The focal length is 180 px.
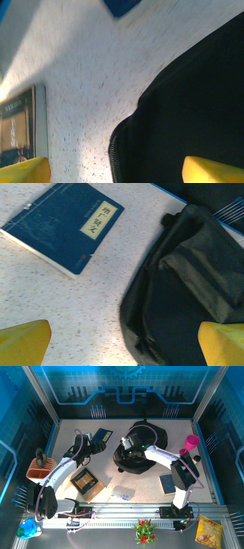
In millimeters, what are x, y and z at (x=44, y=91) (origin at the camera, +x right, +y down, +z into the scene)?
(-140, -1, 317)

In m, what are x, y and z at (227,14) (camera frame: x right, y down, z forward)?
(0.113, -0.083, 0.200)

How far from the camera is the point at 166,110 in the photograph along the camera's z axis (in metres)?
0.162

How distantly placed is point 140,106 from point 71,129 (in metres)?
0.148

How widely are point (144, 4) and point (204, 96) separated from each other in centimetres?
15.8

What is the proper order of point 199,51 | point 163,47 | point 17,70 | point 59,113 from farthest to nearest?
point 17,70 → point 59,113 → point 163,47 → point 199,51

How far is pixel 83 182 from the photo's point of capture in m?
0.241

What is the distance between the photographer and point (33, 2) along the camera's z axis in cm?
40.3

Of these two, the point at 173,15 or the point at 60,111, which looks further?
the point at 60,111

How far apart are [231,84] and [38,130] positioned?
27.5cm

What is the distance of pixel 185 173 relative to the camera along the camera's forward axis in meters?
0.090

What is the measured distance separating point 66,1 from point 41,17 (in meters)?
0.072

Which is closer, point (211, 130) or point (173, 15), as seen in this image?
point (211, 130)

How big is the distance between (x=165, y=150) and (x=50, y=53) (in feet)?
0.915

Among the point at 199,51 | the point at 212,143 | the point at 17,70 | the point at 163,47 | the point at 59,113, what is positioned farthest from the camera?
the point at 17,70

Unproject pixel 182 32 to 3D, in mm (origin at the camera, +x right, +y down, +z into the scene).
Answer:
(72, -70, 220)

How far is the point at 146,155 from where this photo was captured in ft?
0.494

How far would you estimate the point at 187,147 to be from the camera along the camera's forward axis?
149 millimetres

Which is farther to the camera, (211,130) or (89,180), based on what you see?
(89,180)

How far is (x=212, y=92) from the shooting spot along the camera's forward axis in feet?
0.511

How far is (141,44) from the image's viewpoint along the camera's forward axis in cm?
24.4

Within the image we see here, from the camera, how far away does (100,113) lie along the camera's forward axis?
0.252 meters
